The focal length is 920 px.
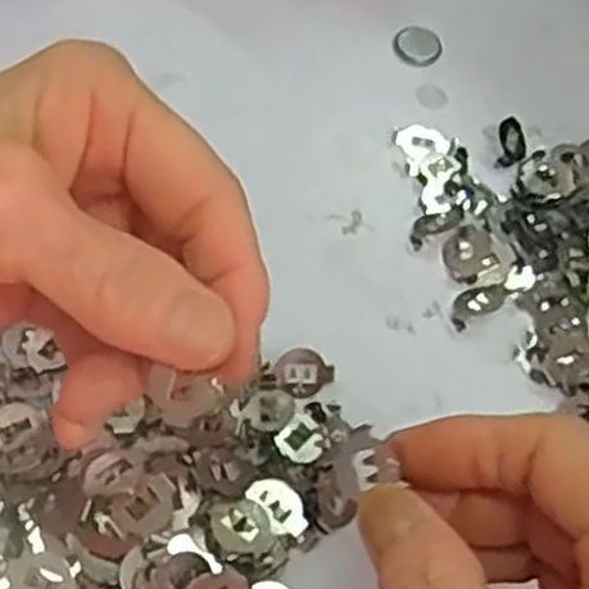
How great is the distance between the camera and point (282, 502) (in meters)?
0.266

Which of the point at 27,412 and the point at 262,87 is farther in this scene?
the point at 262,87

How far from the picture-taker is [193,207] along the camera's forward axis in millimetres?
207

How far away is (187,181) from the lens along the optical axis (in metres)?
0.207

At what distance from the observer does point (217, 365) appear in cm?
19.8

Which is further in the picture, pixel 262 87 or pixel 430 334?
pixel 262 87

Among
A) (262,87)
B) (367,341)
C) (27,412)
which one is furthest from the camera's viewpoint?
(262,87)

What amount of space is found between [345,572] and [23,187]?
0.155 meters

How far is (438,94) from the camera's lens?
374 millimetres

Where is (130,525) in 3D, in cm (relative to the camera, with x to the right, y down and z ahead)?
(-4.4, 6.2, 24.4)

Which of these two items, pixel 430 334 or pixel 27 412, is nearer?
pixel 27 412

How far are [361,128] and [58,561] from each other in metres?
0.197

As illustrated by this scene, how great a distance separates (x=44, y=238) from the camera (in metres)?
0.180

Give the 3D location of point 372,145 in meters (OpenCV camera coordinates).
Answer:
(0.029, -0.056, 0.355)

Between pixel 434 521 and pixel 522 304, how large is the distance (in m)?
0.134

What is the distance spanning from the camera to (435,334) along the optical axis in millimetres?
319

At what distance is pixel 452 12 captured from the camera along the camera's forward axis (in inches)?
15.75

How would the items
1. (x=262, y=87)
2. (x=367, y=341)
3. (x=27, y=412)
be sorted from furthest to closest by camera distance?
(x=262, y=87) > (x=367, y=341) > (x=27, y=412)

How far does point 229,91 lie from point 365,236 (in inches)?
3.34

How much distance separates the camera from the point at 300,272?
1.057ft

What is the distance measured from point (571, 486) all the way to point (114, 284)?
0.342 ft

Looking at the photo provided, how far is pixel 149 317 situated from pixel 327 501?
0.371 feet

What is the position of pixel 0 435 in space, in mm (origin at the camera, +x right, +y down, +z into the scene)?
(-88, 43, 269)
